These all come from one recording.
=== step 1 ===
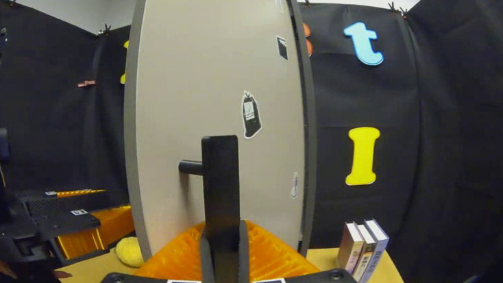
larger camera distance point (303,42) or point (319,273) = point (303,42)
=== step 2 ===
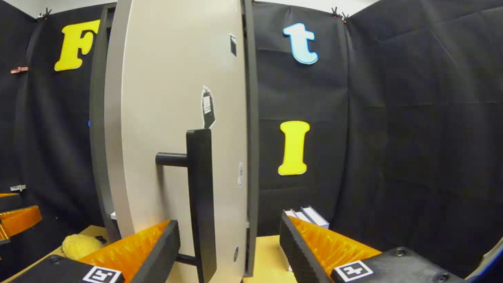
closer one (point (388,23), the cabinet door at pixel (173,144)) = cabinet door at pixel (173,144)
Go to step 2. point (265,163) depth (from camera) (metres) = 1.05
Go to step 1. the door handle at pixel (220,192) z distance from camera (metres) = 0.12
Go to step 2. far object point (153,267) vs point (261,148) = point (261,148)
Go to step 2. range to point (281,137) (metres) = 1.05
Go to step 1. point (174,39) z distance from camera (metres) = 0.13
